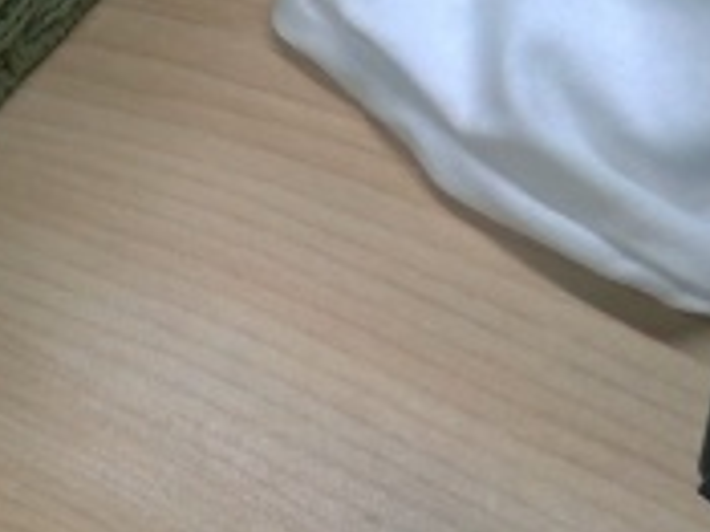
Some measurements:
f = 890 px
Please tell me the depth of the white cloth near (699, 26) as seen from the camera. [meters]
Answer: Roughly 0.159m.
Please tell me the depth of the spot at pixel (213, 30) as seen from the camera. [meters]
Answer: Roughly 0.204m.
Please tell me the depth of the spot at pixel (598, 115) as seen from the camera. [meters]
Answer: Roughly 0.163m.
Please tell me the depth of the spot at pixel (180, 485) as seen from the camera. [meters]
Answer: Roughly 0.150m.
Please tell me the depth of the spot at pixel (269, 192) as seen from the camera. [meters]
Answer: Roughly 0.181m.
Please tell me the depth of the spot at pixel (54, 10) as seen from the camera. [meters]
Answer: Roughly 0.192m.
